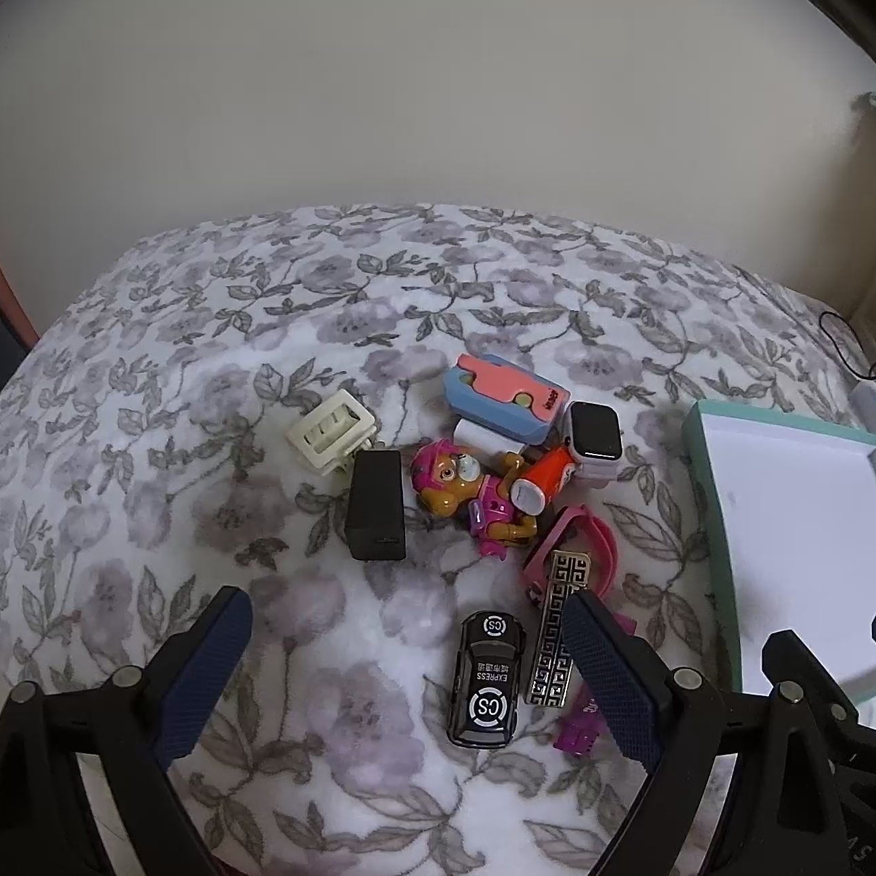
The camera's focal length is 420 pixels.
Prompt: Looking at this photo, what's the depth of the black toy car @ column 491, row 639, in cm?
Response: 19.2

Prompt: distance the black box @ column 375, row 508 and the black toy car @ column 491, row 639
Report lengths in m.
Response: 0.089

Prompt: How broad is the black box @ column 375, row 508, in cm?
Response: 2.8

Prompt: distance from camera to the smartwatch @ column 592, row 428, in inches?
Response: 8.7

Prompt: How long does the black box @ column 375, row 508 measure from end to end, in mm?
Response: 62

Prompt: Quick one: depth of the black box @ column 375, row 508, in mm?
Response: 213

